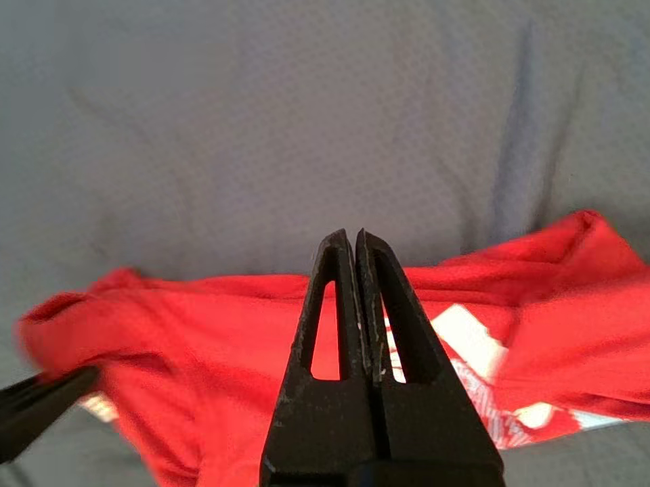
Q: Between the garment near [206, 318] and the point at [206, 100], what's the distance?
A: 156 mm.
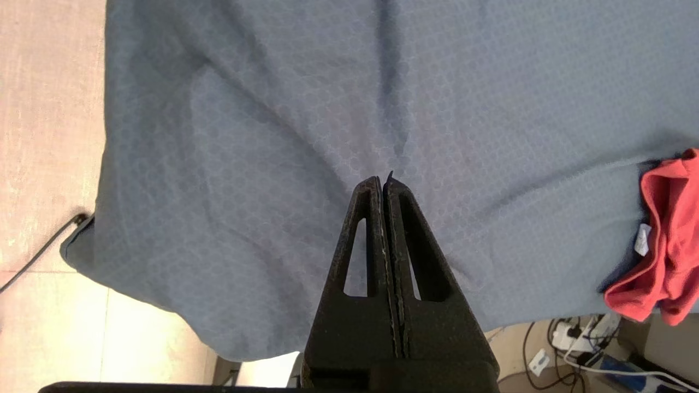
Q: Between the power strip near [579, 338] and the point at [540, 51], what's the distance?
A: 1238 mm.
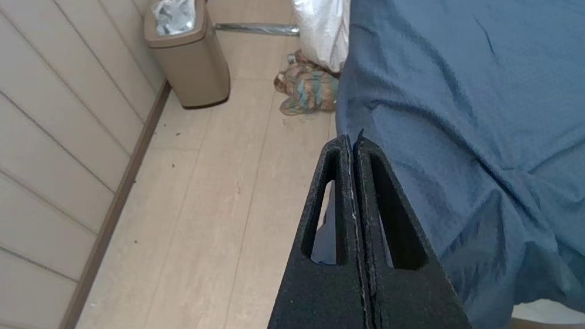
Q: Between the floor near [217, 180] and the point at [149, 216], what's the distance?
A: 203 mm.
